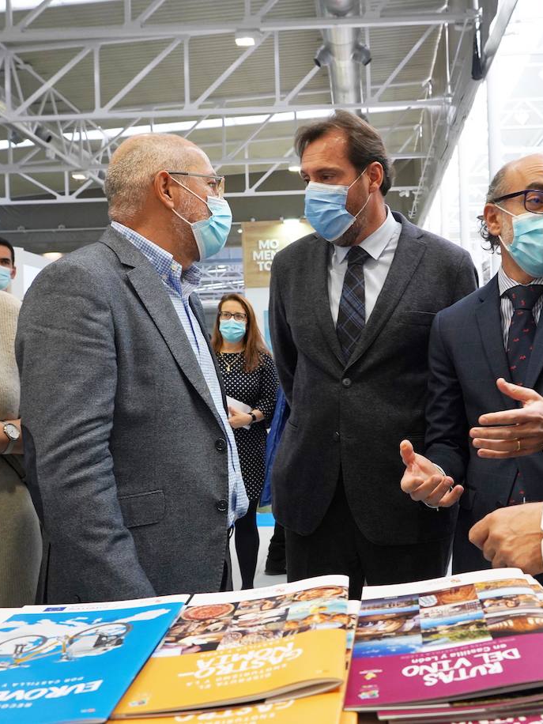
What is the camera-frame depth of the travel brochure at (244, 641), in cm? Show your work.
Edges: (115, 708), (348, 665)
True size parallel to the image plane: about 27.9 cm
Size in the image = sqrt((348 - 115)^2 + (708 - 665)^2) = 237 px
Focal length: about 780 px
Depth = focal length * true size / size in the image = 780 * 27.9 / 237 = 91.8 cm
